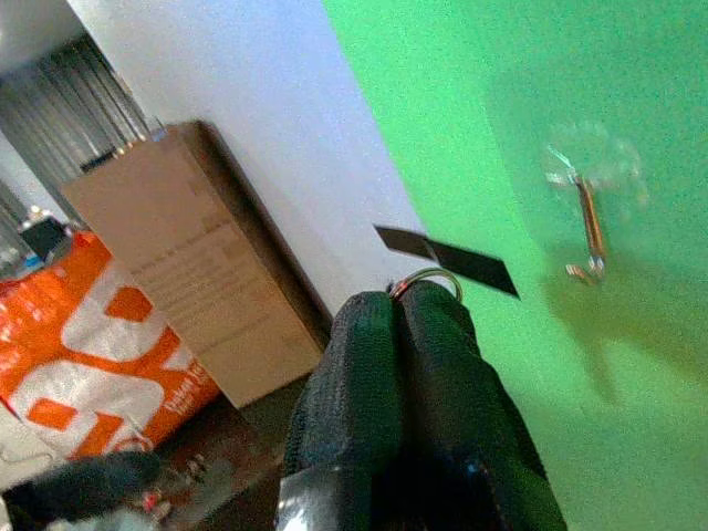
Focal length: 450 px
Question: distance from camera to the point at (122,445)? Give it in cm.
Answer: 70.1

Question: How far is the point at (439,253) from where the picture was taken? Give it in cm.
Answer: 19.7

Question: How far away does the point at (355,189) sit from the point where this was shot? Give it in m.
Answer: 0.250

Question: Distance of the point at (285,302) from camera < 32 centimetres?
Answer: no

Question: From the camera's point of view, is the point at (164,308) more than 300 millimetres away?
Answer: yes

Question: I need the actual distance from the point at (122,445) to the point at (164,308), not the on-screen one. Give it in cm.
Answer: 24.8

